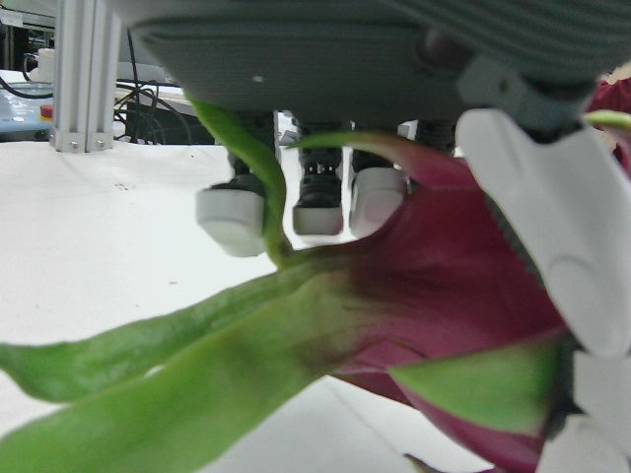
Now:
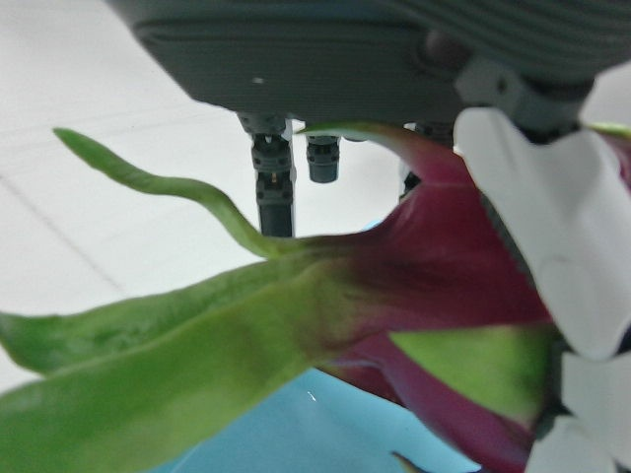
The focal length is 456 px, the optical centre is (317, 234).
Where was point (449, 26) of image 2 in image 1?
on the gripper
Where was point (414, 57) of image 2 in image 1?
on the gripper
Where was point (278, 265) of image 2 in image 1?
moved
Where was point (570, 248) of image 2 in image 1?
moved
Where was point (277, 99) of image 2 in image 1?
on the gripper
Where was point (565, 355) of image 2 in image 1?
on the gripper
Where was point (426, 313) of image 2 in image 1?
moved
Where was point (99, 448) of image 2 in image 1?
out of view
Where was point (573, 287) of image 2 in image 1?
moved
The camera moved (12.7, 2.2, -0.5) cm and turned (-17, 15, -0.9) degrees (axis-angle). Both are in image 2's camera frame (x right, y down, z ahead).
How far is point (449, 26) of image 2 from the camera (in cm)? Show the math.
Same point in image 1: it moves with the camera, so can't triangulate
Depth by eye ≈ 6.5 cm
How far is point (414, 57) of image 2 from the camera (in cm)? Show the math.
Same point in image 1: it moves with the camera, so can't triangulate
Depth by eye ≈ 8.2 cm
